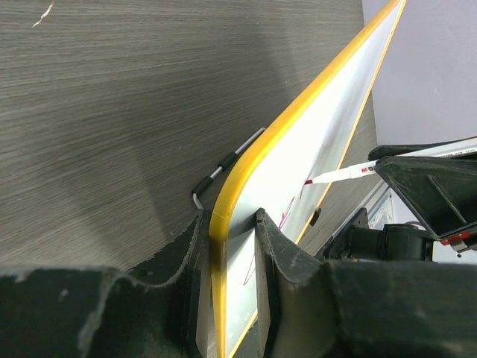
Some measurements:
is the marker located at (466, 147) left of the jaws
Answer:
no
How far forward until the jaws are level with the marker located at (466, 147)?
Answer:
Roughly 67 millimeters.
